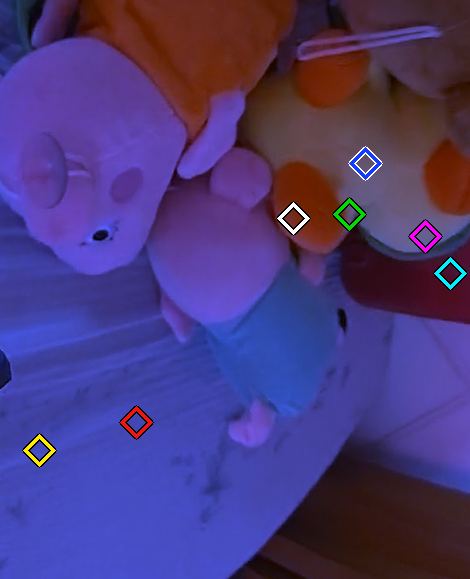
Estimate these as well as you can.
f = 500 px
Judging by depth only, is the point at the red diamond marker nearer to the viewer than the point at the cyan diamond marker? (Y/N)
Y
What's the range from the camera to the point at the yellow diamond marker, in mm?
286 millimetres
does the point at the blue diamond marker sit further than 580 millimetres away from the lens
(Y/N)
N
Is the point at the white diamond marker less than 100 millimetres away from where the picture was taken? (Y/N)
N
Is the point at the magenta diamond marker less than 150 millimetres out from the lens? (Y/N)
N
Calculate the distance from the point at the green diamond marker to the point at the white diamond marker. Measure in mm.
38 millimetres
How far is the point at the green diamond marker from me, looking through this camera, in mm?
293 millimetres
